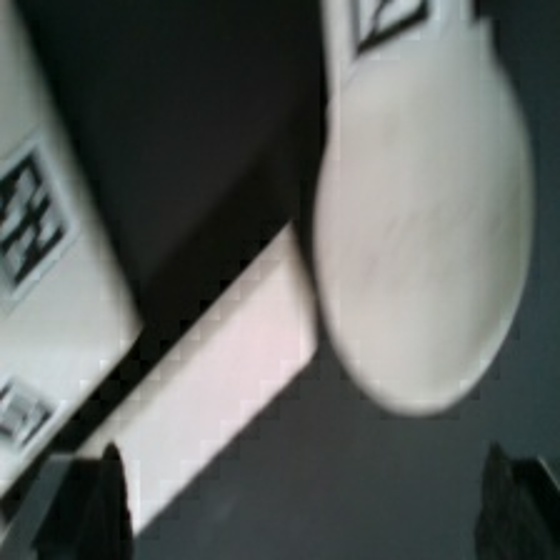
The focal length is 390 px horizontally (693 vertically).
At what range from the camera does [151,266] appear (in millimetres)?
160

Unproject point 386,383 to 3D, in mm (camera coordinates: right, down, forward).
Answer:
(29, 17, 111)

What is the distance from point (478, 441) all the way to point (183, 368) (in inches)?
4.76

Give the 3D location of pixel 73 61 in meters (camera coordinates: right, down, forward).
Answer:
(-0.079, -0.045, 0.149)

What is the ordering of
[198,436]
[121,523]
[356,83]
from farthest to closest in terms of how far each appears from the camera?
[198,436] → [356,83] → [121,523]

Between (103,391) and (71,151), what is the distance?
0.06 m

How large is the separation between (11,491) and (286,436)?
4.86 inches

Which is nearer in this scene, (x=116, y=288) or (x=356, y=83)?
(x=356, y=83)

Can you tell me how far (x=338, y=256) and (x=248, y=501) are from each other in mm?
95

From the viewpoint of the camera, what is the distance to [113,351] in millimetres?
153

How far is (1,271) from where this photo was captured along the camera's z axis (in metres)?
0.14

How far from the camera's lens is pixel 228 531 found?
0.582 feet

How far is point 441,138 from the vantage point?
9.4 centimetres

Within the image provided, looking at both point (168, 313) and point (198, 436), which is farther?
point (168, 313)

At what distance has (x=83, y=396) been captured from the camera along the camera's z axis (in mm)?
158

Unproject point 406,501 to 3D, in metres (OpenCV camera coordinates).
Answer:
(0.053, 0.055, 0.170)

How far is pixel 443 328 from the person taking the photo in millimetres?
98

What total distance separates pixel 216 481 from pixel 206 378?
0.168 ft

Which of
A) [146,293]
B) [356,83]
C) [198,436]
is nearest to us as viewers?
[356,83]

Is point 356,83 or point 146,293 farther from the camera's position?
point 146,293

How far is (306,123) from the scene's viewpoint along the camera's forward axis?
14.8cm

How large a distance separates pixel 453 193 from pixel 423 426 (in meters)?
0.09

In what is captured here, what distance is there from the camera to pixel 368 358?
0.11m
